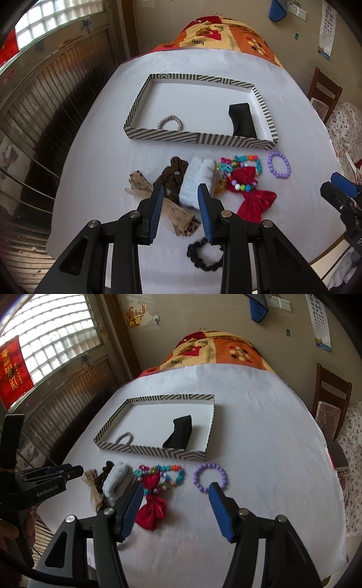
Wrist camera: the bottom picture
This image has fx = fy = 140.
Prompt: how much further back is the orange patterned cloth at [215, 350] compared to the white table at [260, 434]
(in m) Return JSON.
Response: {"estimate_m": 0.233}

Prompt: What's nearer the camera in this picture, the pale blue scrunchie at [117, 482] or the striped tray at [158, 451]? Return JSON.
Response: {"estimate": "pale blue scrunchie"}

Prompt: Which is the more distant of the red bow at [152, 506] and point [198, 352]? Return JSON.
Response: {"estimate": "point [198, 352]"}

Prompt: Compared with point [138, 375], is point [128, 546] closer to the camera? Return JSON.
Response: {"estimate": true}

Prompt: which of point [172, 387] and point [110, 388] does the camera see from farther away
Return JSON.
Response: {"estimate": "point [110, 388]"}

Prompt: Relative to the camera, is point [132, 553] farther off than point [131, 371]? Return JSON.
Response: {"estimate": false}

Prompt: Estimate how far point [128, 546] lies from the orange patterned cloth at [215, 350] in the physical scene. (in m) Return JSON.
Response: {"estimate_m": 0.797}

